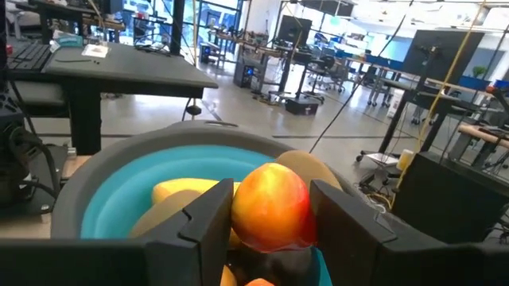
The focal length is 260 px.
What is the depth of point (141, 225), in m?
0.157
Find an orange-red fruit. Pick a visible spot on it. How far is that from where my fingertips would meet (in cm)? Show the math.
Where the fingertips would meet: at (277, 188), depth ~ 10.9 cm
Orange-red fruit: at (273, 218), depth ~ 8.2 cm
Forward = object depth - fingertip depth = 8.2 - 10.9 = -2.7 cm
Right of the fingertips ~ -0.4 cm
Down from the fingertips ~ 0.5 cm
Total distance = sqrt(forward**2 + right**2 + down**2) = sqrt((-2.7)**2 + (-0.4)**2 + 0.5**2) = 2.8 cm
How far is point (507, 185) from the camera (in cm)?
180.8
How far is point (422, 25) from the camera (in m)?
4.507
